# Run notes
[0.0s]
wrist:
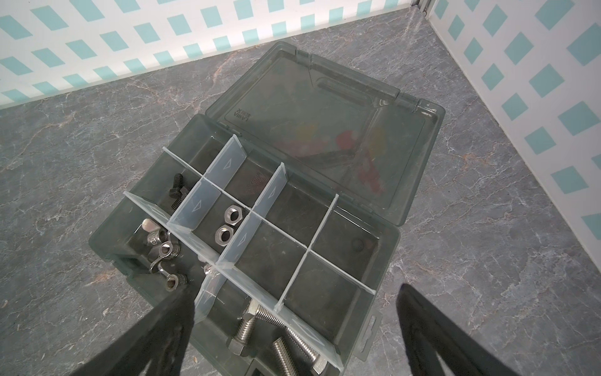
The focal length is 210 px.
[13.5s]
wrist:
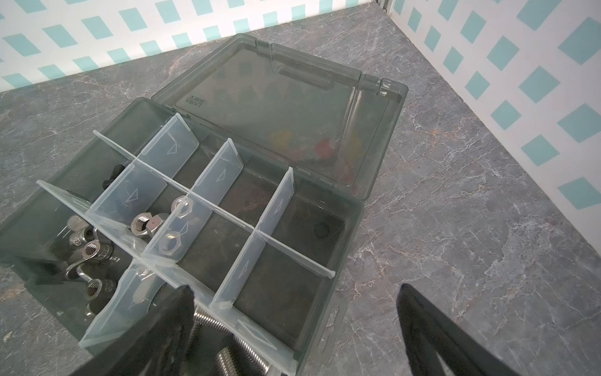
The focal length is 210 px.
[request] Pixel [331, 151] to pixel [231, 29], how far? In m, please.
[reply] Straight line: 0.342 meters.
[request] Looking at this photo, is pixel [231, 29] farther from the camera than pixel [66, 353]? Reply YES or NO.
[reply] YES
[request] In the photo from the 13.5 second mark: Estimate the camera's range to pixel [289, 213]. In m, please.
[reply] It's 0.239 meters away.
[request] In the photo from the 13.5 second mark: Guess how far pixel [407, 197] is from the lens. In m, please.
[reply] Maybe 0.244 meters.
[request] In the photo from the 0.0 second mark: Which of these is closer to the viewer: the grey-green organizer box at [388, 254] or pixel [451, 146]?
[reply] The grey-green organizer box at [388, 254] sits closer.
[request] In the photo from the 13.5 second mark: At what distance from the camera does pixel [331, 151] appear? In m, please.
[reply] I'd say 0.273 meters.
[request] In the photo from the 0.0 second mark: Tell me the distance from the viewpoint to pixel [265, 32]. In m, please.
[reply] About 0.431 meters.
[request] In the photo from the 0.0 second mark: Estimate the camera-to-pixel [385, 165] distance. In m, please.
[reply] About 0.298 meters from the camera.
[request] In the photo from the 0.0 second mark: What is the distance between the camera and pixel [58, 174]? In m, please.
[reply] I'd say 0.334 meters.
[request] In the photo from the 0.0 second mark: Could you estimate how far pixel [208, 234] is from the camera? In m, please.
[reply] 0.280 meters, roughly.
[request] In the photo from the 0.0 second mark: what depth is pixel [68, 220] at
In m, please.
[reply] About 0.305 meters.
